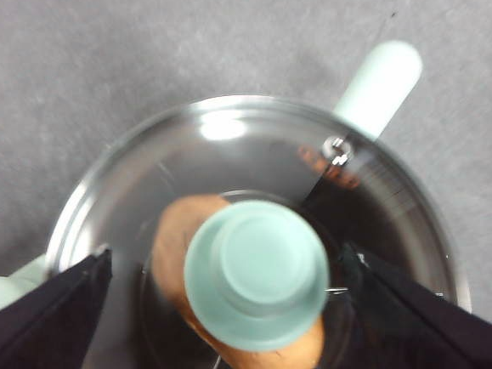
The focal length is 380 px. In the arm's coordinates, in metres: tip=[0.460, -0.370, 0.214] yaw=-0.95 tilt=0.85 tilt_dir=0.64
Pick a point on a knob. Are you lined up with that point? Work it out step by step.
Knob: pixel (256, 272)
Spot straight below the gripper: (231, 258)
Error right in the picture ≈ 0.007 m
Error up in the picture ≈ -0.006 m
Picture right, in the arm's axes = (cos(yaw), sin(yaw)) = (cos(-0.95), sin(-0.95)) = (0.582, -0.813)
Picture up, in the arm's axes = (-sin(yaw), cos(yaw)) = (0.813, 0.582)
Move = error right * picture right + error up * picture up = 0.007 * (0.582, -0.813) + (-0.006) * (0.813, 0.582) = (-0.001, -0.009) m
Goal = tip + move = (0.460, -0.370) + (-0.001, -0.009) = (0.459, -0.379) m
Distance to move = sqrt((-0.001)^2 + (-0.009)^2) = 0.009 m
Lined up (within 0.02 m)? 0.009 < 0.02, so yes
